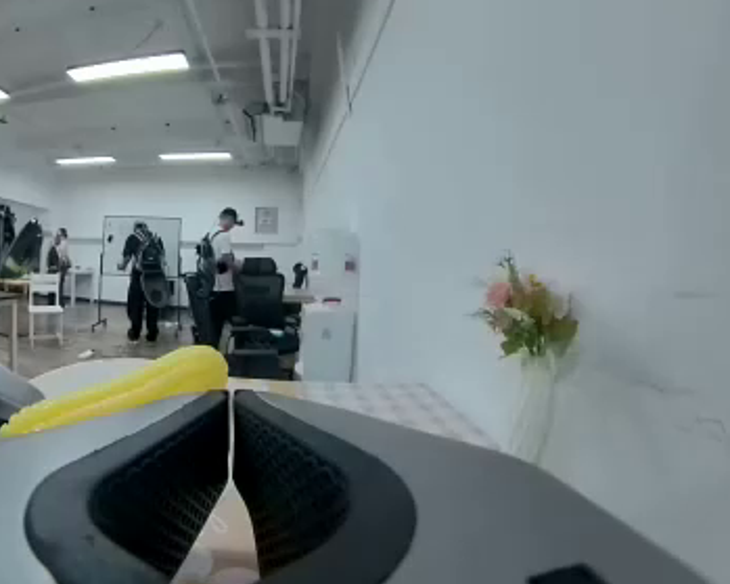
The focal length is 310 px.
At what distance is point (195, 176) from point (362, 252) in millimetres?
3911

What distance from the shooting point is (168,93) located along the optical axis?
9.412ft

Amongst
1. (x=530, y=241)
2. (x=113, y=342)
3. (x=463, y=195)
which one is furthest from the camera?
(x=113, y=342)

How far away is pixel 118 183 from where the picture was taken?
11.957ft

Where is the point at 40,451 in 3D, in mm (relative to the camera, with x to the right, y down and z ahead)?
(-70, 44, 46)

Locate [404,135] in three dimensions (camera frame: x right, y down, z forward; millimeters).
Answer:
(179, -576, 1142)

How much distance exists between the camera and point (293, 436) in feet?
0.279

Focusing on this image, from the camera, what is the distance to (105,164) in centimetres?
352.5

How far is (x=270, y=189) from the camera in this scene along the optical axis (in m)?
4.796

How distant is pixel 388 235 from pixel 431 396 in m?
0.735

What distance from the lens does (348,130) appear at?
2043 mm

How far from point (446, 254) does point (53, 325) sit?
4.157 m

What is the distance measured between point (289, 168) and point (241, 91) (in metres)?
1.847

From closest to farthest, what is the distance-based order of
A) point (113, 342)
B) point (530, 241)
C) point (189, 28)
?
point (530, 241)
point (189, 28)
point (113, 342)

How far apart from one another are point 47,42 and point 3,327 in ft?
11.158

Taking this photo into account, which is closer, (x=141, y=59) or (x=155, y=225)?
(x=141, y=59)

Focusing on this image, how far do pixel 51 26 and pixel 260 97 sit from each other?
2.621 meters

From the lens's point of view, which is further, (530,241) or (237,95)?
(237,95)

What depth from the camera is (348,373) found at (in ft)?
6.301

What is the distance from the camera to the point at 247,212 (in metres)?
4.657

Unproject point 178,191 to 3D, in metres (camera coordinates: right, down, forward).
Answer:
(-2.847, -1.551, 4.128)

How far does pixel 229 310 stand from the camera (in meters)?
2.835

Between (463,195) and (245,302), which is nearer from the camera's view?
(463,195)
